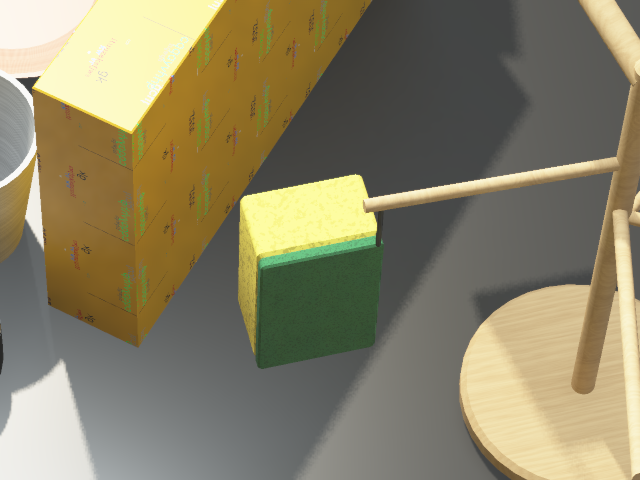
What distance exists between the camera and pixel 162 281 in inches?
59.59

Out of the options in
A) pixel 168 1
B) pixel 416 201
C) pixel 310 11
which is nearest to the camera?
pixel 416 201

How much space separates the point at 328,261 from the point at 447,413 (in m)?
0.19

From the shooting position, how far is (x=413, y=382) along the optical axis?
151.9 cm

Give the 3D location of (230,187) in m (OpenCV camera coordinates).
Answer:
(-0.046, -0.027, 1.554)

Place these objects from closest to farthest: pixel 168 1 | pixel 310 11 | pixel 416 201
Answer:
pixel 416 201 < pixel 168 1 < pixel 310 11

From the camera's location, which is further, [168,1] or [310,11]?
[310,11]

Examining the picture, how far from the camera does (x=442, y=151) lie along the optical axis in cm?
159.9

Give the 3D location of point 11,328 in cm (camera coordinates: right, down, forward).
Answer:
(-15.6, 4.5, 152.9)

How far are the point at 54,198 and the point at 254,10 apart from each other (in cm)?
13.3

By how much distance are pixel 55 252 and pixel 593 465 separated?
28.5 centimetres

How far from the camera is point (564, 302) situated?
153.2 cm

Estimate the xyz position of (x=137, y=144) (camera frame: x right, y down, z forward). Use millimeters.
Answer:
(-84, -44, 1384)

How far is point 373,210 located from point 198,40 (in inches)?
5.49

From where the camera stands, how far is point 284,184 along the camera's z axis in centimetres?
158.4

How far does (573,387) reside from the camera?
1.50 metres

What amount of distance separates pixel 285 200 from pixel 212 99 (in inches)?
4.66

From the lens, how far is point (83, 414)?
1.50 metres

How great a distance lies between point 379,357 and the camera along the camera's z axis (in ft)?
5.01

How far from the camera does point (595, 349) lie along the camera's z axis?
4.814 ft

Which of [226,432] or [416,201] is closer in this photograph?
[416,201]

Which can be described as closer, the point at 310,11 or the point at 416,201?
the point at 416,201

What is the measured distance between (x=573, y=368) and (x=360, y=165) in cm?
16.9
